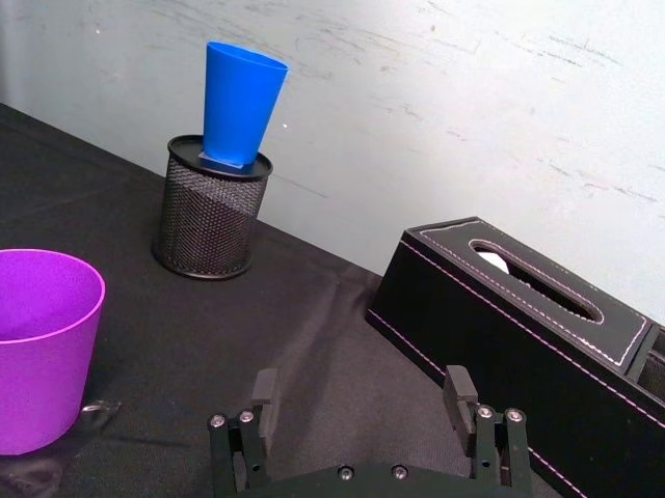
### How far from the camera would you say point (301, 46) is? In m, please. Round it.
0.63

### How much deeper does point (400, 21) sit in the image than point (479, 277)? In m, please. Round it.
0.29

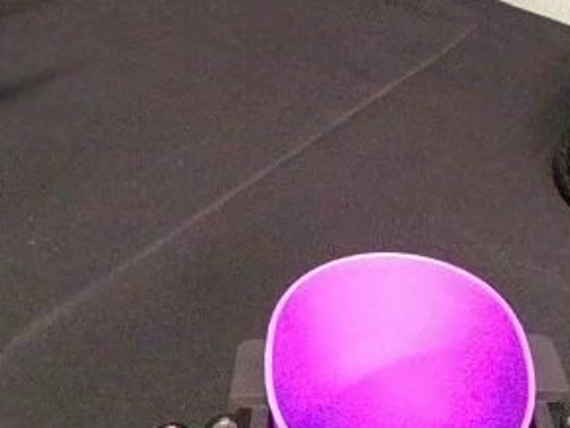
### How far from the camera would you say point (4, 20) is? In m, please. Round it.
0.47

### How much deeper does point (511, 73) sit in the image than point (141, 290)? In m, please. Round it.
0.10

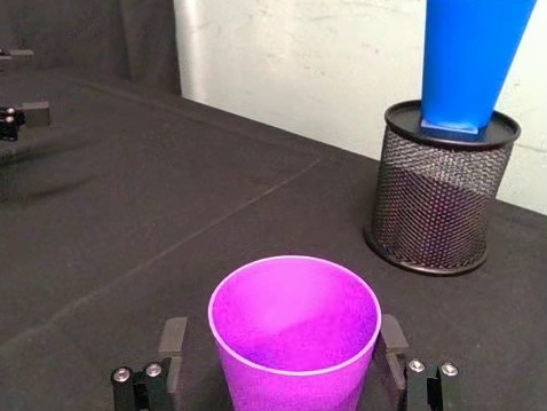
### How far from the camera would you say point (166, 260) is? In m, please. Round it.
0.32

